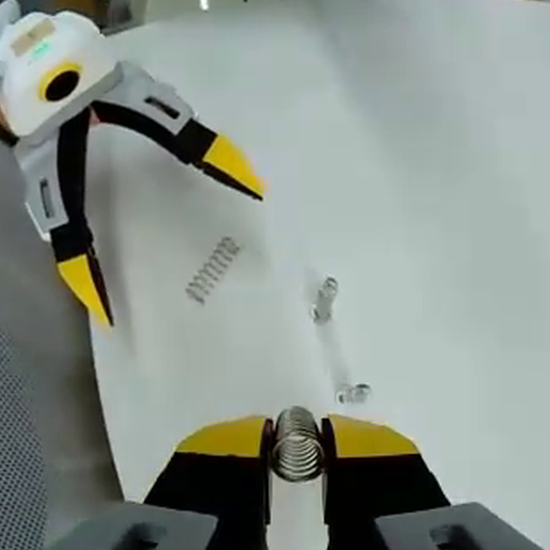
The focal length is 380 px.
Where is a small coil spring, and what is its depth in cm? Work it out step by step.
Position in the image: (209, 275)
Edge pixels: (193, 297), (234, 241)
Apparent size = sqrt((234 - 193)^2 + (297 - 241)^2) = 69 px
Actual size: about 5.5 cm
Depth = focal length * actual size / apparent size = 380 * 5.5 / 69 = 30.3 cm
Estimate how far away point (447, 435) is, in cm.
23.3
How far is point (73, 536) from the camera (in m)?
0.044
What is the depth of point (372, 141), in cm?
34.4
